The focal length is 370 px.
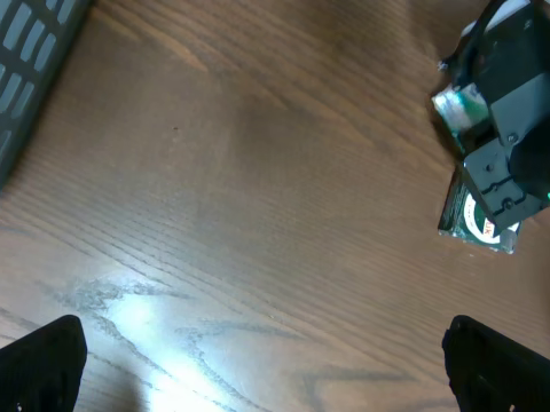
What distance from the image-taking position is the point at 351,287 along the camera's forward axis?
0.342 m

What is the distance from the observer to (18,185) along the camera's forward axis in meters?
0.292

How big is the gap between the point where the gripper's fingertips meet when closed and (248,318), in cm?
24.3

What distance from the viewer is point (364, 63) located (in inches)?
13.23

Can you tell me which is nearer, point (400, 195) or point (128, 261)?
point (128, 261)

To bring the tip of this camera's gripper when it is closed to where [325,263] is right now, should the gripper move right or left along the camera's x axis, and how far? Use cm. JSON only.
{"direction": "right", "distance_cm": 5.0}

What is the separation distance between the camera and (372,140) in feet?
1.116

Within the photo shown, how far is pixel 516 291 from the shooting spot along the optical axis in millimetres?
370

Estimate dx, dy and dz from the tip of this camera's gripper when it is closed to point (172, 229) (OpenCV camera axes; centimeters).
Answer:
(-8.3, -1.4, 21.9)

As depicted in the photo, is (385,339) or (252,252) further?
(385,339)

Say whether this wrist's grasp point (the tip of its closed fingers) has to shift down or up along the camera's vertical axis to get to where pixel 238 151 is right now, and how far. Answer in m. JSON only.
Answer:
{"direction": "up", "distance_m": 0.081}

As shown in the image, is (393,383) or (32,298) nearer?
(32,298)

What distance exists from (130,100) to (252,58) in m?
0.109

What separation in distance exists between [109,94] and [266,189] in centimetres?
15.3

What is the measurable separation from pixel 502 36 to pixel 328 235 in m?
0.191

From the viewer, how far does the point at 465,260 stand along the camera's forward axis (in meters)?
0.360

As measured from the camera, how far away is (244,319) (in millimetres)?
327

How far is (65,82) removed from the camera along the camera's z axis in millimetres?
295

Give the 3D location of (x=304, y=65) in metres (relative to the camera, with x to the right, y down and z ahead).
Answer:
(0.025, -0.123, 0.327)

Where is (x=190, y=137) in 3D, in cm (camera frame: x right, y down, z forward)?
(-7.2, -5.8, 31.4)

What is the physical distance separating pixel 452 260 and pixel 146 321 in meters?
0.285

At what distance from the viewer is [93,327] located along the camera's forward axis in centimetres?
30.6

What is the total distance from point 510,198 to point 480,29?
114mm

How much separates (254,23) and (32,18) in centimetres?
17.1

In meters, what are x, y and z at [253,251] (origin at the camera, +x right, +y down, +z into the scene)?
(-0.019, 0.040, 0.326)
